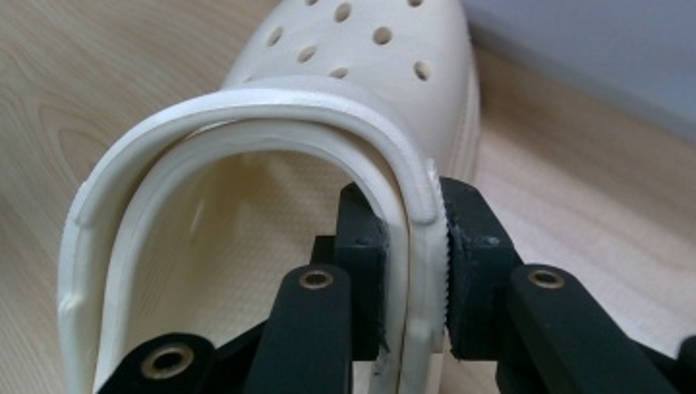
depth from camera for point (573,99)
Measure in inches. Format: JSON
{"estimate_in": 7.2}
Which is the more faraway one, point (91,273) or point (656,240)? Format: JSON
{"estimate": "point (656,240)"}
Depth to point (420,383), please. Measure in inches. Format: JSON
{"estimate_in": 3.3}
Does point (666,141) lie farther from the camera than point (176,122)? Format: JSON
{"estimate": true}
